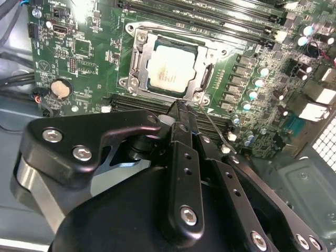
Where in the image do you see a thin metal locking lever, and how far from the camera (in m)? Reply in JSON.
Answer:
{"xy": [215, 128], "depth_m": 0.252}

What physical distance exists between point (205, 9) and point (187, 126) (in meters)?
0.12

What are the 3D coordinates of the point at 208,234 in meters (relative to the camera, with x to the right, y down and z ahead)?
(0.013, 0.036, 0.067)

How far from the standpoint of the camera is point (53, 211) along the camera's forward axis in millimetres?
63

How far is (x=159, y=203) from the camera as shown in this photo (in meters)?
0.07

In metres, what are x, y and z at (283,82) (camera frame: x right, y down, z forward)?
(0.125, -0.045, 0.222)

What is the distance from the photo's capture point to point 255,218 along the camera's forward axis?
7.3 cm

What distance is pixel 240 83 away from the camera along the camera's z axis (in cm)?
22.3

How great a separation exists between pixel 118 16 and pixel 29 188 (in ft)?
0.57

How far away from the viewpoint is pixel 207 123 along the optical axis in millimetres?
250

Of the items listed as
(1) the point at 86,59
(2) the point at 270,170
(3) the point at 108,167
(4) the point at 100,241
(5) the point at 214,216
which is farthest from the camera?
(2) the point at 270,170

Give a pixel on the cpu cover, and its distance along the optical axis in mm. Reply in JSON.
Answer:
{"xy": [206, 78], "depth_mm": 217}

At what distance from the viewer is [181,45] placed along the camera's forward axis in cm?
20.1

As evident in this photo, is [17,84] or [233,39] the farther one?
[17,84]

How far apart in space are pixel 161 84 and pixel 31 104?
0.17m

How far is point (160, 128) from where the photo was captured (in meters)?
0.11

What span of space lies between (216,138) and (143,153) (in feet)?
0.55

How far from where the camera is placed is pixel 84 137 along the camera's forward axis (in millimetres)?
76

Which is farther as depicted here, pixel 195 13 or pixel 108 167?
pixel 195 13
